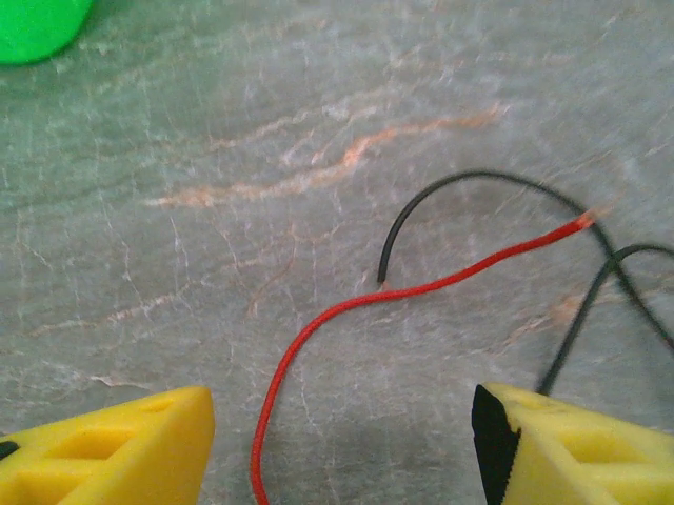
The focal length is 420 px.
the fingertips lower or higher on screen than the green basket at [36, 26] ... lower
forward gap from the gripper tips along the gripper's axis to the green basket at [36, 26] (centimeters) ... 17.0
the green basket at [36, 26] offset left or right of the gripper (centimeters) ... left 15.6
